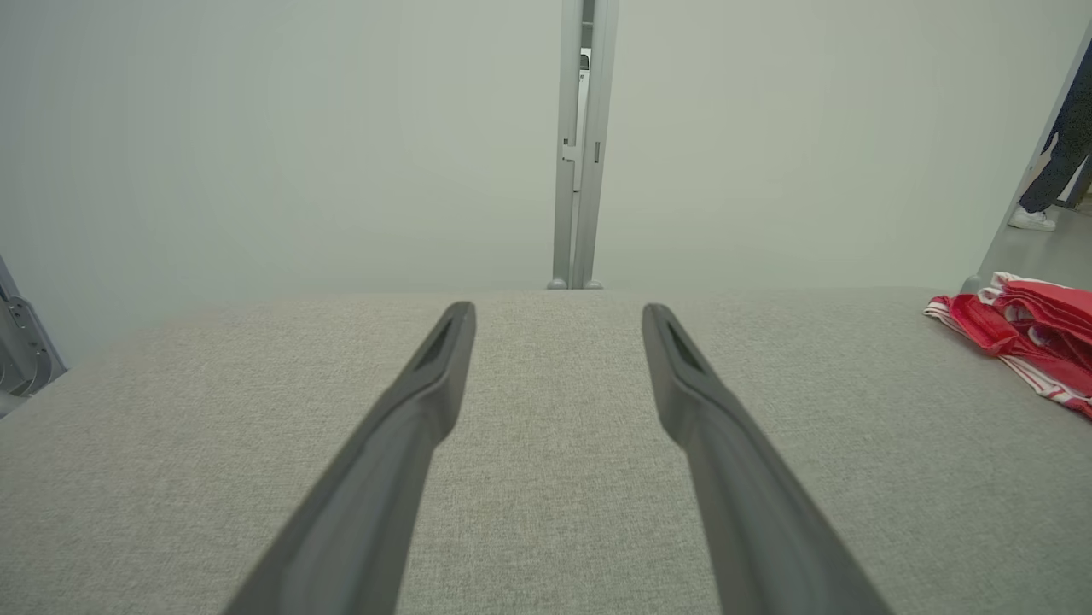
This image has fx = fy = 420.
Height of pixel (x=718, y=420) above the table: 0.163 m
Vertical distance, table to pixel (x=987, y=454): 0.000 m
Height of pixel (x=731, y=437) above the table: 0.163 m
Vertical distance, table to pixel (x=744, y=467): 0.163 m
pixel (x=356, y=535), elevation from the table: 0.162 m
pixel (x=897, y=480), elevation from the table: 0.000 m
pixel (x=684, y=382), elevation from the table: 0.164 m
